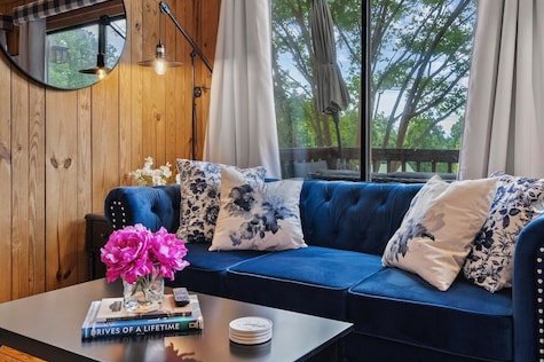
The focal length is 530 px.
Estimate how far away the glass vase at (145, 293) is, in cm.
158.9
